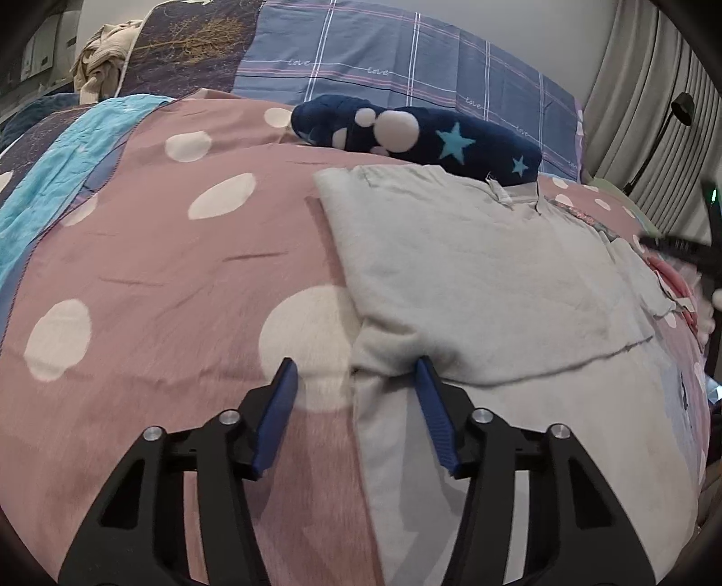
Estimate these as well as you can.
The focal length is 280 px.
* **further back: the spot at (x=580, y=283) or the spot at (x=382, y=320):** spot at (x=580, y=283)
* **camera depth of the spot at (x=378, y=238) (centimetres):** 16.7
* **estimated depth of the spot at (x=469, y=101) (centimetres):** 74.5
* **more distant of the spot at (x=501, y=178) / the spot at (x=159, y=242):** spot at (x=501, y=178)
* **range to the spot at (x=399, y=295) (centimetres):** 14.0
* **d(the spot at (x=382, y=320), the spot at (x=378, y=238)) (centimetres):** 6.1
